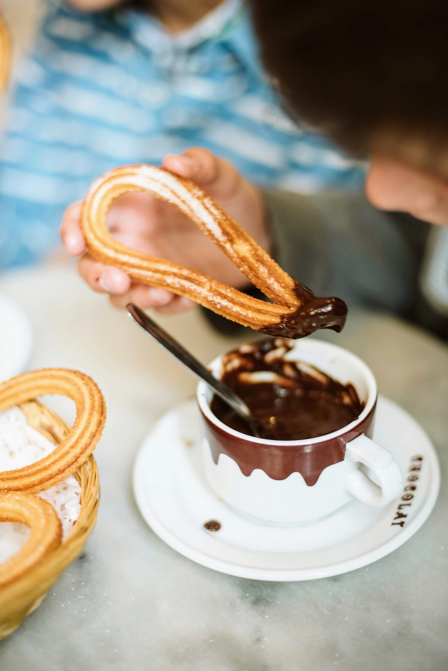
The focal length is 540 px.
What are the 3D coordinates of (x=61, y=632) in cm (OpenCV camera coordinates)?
(-11, 21, 38)

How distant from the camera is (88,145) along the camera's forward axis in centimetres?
128

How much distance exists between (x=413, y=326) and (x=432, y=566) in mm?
384

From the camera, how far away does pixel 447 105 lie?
0.32 meters

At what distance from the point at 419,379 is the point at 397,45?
0.39 metres

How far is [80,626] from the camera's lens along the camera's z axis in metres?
0.38

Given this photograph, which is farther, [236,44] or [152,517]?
[236,44]

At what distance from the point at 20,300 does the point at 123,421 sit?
335 millimetres

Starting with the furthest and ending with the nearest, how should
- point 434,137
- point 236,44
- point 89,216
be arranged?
point 236,44, point 89,216, point 434,137

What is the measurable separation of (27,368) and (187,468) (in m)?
0.24

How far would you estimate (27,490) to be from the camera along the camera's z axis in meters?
0.38

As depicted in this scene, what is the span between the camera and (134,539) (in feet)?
1.45

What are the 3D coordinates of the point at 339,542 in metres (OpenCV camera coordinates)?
(0.09, 0.16, 0.41)

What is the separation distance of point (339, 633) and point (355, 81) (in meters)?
0.36

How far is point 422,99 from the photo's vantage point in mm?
324

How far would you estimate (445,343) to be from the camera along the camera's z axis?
728 mm

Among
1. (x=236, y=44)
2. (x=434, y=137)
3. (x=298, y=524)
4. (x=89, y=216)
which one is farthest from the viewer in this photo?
(x=236, y=44)

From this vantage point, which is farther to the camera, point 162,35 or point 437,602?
point 162,35

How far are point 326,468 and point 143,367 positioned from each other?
0.31 metres

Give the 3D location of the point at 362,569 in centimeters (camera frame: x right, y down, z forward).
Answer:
(10, 18, 40)

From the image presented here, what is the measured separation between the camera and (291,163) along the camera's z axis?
116cm

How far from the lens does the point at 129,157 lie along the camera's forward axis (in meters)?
1.24

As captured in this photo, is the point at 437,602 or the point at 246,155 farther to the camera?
the point at 246,155
